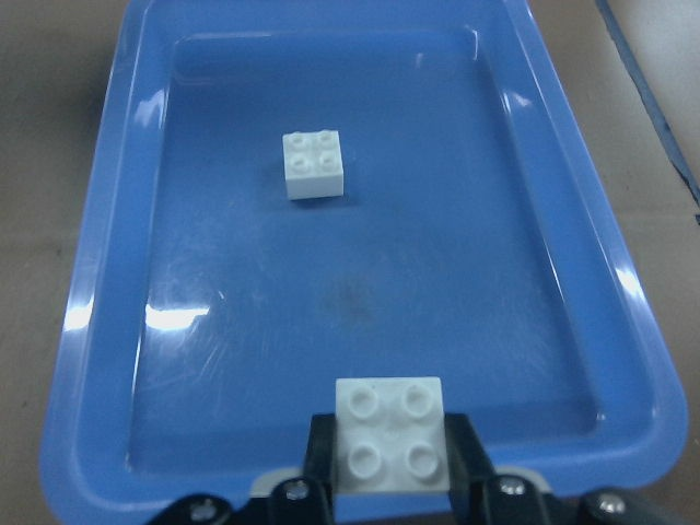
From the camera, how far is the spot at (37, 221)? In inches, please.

11.2 inches

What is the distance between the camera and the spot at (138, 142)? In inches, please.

11.3 inches

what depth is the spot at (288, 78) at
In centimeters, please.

34.4 centimeters

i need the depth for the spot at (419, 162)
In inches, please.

12.3 inches

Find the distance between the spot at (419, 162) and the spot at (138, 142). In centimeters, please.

16.4 centimeters

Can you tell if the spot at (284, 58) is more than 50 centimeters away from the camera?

No

